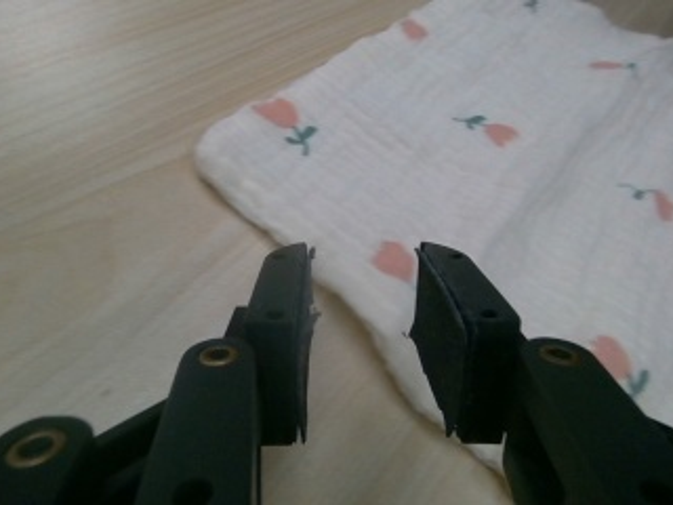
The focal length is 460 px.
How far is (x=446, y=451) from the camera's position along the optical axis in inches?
5.20

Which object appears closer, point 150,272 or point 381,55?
point 150,272

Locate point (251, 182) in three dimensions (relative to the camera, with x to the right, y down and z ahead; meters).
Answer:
(-0.030, -0.025, 0.161)

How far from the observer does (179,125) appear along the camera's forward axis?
6.50 inches

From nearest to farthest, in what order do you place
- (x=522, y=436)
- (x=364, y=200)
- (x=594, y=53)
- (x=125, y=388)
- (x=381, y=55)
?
1. (x=522, y=436)
2. (x=125, y=388)
3. (x=364, y=200)
4. (x=381, y=55)
5. (x=594, y=53)

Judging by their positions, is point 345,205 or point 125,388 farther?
point 345,205

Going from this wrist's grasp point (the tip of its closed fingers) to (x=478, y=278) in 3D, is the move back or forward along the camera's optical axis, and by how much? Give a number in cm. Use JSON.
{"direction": "back", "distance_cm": 2.7}

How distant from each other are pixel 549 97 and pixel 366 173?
4.84 inches

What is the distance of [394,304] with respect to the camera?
0.151 m

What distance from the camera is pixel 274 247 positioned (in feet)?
0.493

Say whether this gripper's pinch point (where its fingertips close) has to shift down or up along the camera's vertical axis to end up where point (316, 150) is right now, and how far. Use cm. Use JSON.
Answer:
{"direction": "up", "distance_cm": 4.7}

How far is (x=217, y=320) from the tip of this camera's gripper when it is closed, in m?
0.046

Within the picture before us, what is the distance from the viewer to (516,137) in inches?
8.36

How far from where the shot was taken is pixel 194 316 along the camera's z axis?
132 millimetres

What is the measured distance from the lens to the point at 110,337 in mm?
122

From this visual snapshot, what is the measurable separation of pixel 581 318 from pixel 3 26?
23.8cm

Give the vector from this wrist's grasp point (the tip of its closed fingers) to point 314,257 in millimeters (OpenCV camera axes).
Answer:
(-13, -6, 38)

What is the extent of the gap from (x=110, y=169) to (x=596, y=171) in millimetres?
204

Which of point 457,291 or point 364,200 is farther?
point 364,200

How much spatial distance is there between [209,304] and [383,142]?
9.9 centimetres

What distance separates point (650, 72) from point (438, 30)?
0.130 metres

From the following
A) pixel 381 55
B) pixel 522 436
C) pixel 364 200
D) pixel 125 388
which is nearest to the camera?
pixel 522 436

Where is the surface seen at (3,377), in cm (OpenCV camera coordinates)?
(-8.4, 3.1, 11.1)

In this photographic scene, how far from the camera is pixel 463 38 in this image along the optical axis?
24.3cm

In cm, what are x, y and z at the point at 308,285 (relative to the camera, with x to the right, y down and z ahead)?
(-0.6, 0.7, 9.4)

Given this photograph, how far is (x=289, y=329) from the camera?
0.074m

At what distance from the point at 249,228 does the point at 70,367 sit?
0.066 meters
